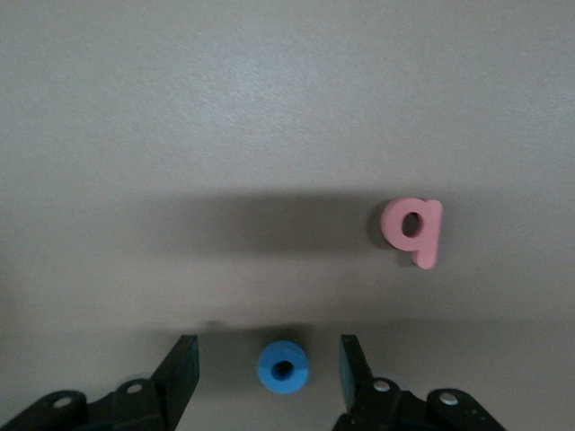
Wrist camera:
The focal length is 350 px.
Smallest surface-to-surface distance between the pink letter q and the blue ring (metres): 0.066
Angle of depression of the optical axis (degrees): 81
